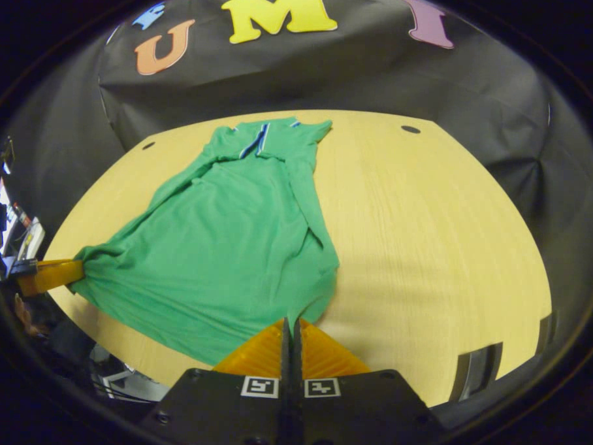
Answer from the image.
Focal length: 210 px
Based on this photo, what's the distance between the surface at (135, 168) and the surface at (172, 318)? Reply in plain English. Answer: The 3D distance between the surface at (135, 168) and the surface at (172, 318) comes to 505 mm.
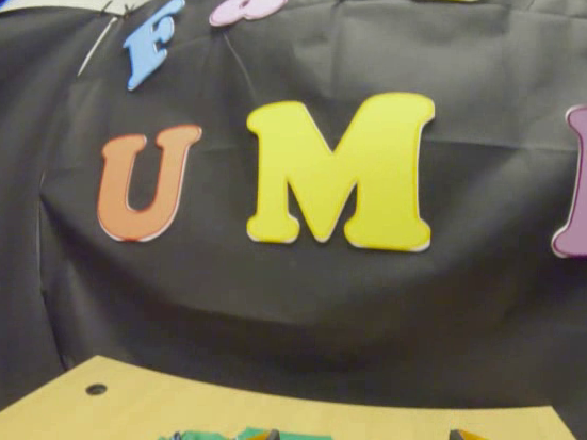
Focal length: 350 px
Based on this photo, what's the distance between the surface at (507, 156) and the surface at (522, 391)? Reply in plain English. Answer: The 3D distance between the surface at (507, 156) and the surface at (522, 391) comes to 514 mm.
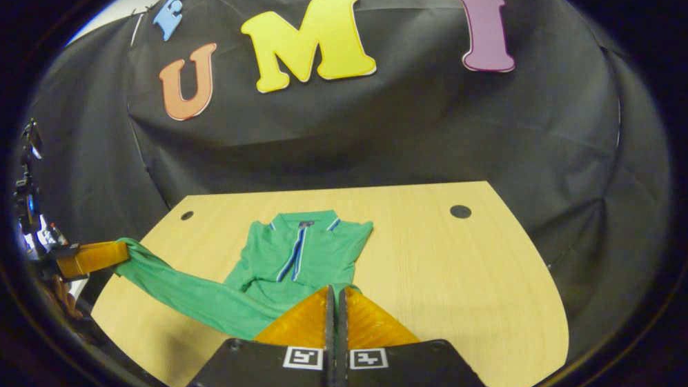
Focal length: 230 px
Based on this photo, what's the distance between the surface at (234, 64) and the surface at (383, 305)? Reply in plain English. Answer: The 3D distance between the surface at (234, 64) and the surface at (383, 305) comes to 785 mm.
